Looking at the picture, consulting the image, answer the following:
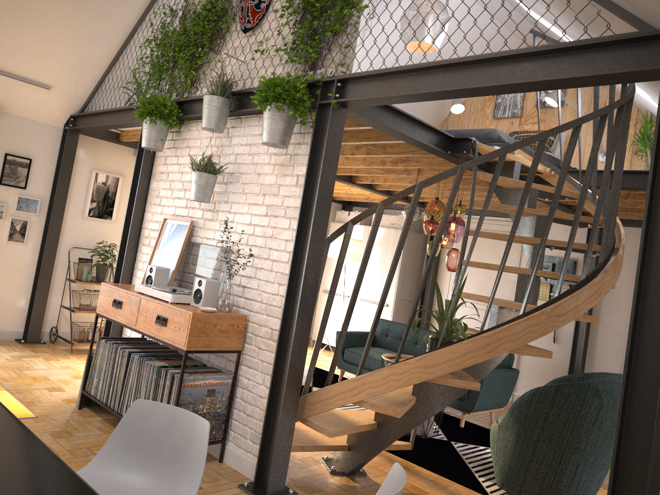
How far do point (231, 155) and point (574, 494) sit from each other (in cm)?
328

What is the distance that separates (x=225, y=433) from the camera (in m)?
3.71

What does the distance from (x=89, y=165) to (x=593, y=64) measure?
571cm

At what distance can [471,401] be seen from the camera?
551 centimetres

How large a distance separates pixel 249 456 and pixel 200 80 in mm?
2920

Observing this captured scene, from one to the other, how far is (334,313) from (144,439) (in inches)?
279

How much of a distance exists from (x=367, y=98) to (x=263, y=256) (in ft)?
4.12

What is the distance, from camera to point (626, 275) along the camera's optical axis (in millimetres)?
6629

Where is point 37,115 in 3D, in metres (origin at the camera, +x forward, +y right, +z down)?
(6.12, -3.13, -1.15)

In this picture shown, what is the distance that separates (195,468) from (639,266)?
1724 millimetres

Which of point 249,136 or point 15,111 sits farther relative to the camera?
point 15,111

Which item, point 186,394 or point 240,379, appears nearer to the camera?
point 186,394

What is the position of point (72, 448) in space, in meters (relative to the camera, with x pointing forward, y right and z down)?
(3.54, -1.60, 1.40)

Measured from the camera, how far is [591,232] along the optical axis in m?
3.45

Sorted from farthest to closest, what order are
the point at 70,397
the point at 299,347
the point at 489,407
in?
the point at 489,407
the point at 70,397
the point at 299,347

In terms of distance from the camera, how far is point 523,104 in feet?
25.6

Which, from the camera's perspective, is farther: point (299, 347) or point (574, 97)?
point (574, 97)

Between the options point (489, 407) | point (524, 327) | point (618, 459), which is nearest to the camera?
point (618, 459)

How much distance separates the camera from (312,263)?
11.2 ft

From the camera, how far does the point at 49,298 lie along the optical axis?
6399 millimetres

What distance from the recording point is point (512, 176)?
15.1 feet

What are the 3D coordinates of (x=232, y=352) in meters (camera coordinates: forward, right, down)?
(3.70, -0.63, 0.84)

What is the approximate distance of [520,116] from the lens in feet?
25.5
